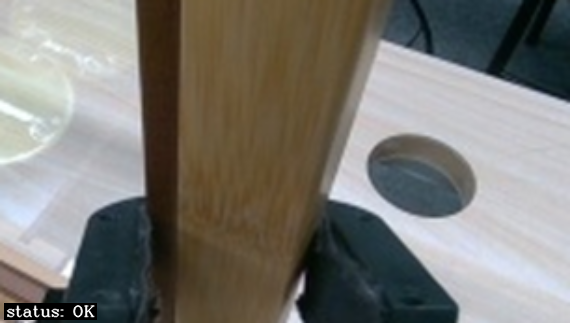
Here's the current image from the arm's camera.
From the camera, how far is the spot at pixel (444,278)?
About 28.6 centimetres from the camera.
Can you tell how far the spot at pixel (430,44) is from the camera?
I'd say 142.2 centimetres.
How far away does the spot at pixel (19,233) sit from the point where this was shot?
Approximately 26.7 centimetres.
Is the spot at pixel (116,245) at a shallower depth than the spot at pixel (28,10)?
yes
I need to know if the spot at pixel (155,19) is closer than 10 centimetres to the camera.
yes
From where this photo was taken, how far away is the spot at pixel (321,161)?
Approximately 7.4 centimetres.
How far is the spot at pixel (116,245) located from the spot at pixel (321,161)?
About 2.8 centimetres apart.
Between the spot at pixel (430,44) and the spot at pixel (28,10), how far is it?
roughly 115.4 centimetres
